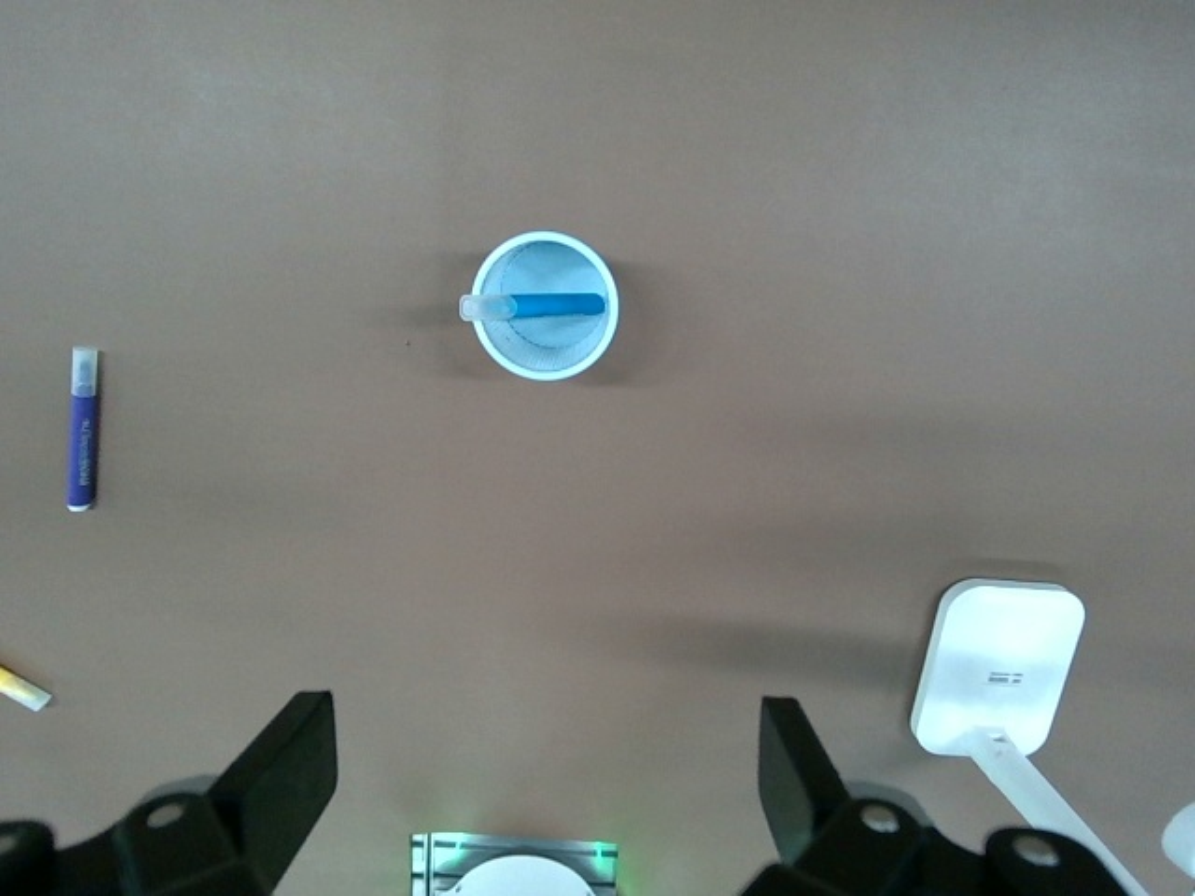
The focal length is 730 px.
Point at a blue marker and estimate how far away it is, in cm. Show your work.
Pixel: (84, 363)
Opposite edges: (79, 510), (87, 348)
Size in pixels = √((87 - 79)² + (510 - 348)²) = 162 px
Actual size ≈ 12.9 cm
Distance from the camera = focal length · actual size / size in pixels = 730 · 12.9 / 162 = 58.1 cm
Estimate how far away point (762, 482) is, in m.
0.578
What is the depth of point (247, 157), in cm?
50.3
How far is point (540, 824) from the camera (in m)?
0.673
